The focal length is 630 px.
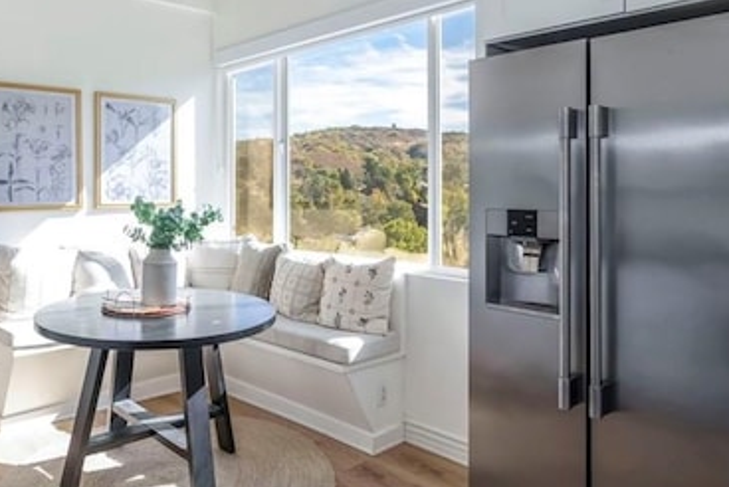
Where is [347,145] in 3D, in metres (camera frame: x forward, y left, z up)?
(3.85, 0.11, 0.60)

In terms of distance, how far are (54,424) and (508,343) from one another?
2582mm

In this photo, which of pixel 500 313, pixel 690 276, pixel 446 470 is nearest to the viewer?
pixel 690 276

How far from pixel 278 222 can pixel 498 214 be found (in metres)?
2.28

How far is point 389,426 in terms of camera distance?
3404 millimetres

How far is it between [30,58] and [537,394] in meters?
3.31

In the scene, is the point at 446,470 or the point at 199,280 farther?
the point at 199,280

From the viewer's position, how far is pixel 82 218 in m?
3.88

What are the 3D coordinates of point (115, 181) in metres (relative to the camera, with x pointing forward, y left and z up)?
(4.03, 1.66, 0.41)

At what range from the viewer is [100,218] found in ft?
13.0

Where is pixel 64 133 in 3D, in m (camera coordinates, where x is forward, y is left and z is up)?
(3.72, 1.89, 0.69)

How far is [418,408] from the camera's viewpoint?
3.43 metres

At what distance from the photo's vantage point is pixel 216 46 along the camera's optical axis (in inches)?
175

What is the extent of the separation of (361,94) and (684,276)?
2285 millimetres

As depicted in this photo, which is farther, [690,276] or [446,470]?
[446,470]

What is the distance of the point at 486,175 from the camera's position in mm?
2253

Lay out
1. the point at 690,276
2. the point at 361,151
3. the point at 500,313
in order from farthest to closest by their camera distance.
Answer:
1. the point at 361,151
2. the point at 500,313
3. the point at 690,276

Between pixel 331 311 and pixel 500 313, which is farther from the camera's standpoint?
pixel 331 311

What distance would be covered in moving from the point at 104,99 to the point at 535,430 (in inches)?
126

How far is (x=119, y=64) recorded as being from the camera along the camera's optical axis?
397 cm

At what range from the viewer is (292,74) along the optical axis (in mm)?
4128

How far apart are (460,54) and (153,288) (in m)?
1.91

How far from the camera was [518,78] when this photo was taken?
214 cm
